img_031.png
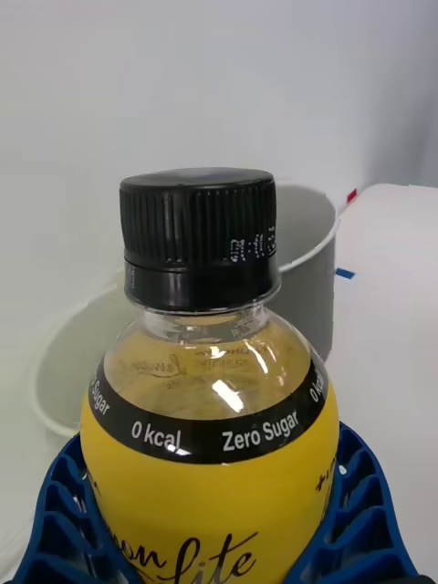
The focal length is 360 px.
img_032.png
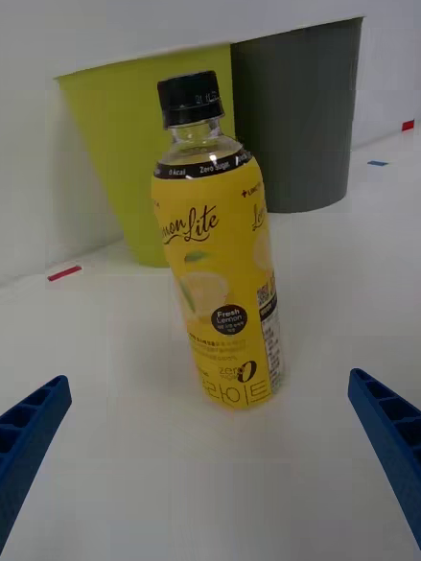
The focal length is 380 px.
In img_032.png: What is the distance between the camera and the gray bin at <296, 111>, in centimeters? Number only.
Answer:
47.3
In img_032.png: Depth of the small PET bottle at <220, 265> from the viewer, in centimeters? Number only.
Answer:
20.2
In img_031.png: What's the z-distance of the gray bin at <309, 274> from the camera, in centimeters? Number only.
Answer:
40.2
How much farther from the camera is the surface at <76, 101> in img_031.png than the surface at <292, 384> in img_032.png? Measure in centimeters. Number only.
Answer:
8.6
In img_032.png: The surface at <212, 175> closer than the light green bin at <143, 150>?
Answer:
yes
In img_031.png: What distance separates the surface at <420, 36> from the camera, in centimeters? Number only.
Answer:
79.3
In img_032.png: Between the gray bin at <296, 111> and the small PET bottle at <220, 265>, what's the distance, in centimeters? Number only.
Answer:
35.5
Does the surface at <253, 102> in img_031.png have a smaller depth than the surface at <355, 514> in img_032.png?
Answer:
no
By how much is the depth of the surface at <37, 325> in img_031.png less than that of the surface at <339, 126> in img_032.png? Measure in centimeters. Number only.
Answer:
10.6
